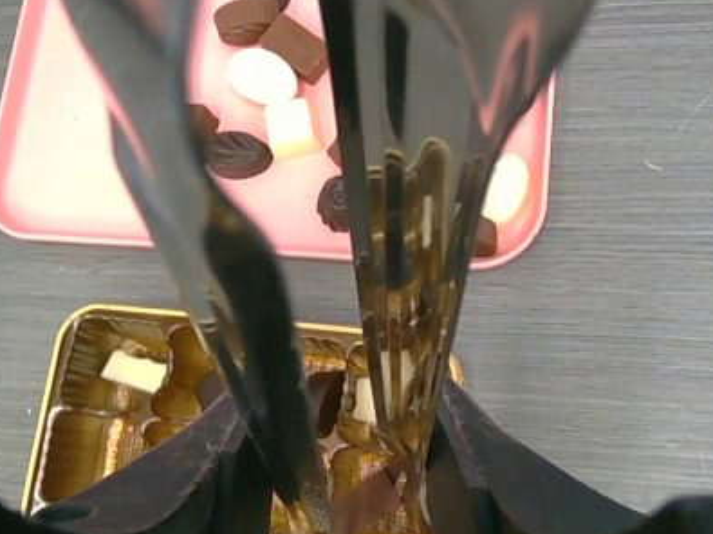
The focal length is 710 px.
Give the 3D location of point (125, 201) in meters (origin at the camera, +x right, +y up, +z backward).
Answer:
(-0.126, 0.036, -0.390)

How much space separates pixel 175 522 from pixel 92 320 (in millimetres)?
275

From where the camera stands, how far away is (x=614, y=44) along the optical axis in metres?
0.363

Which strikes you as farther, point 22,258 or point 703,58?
point 22,258

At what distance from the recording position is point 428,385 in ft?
0.350

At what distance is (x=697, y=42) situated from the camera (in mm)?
356

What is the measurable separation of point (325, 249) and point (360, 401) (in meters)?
0.088

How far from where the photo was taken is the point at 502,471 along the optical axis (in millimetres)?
89

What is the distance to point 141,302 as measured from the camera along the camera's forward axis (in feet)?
1.232

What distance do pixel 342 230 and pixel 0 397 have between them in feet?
0.674

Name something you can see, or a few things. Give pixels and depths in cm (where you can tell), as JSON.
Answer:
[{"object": "dark brown chocolate", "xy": [376, 511]}, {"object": "tin", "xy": [58, 419], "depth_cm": 31.5}]

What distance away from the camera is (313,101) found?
14.96 inches

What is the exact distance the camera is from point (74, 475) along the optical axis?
330 mm

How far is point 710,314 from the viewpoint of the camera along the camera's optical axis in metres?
0.321

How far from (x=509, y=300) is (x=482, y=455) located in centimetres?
25.1

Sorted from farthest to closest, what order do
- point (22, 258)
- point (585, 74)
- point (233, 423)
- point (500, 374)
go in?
point (22, 258), point (585, 74), point (500, 374), point (233, 423)

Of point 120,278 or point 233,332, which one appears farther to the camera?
point 120,278

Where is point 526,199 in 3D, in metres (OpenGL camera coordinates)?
(0.082, 0.032, -0.343)
